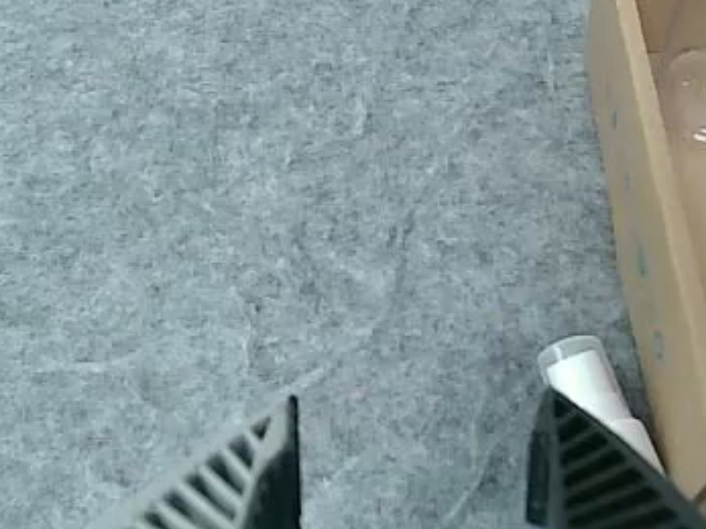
depth diff point column 293, row 47 - point column 336, row 289 (centimetres): 4.9
camera range to point column 371, row 475 (centimetres): 23.7
point column 332, row 161 vs point column 688, row 420 nearer camera: point column 688, row 420
depth to point column 180, row 208 (centimetres): 28.5
lens-to-point column 60, row 98 distance (centimetres): 31.2
real distance point column 688, row 420 to point column 60, row 98 (centimetres): 22.3
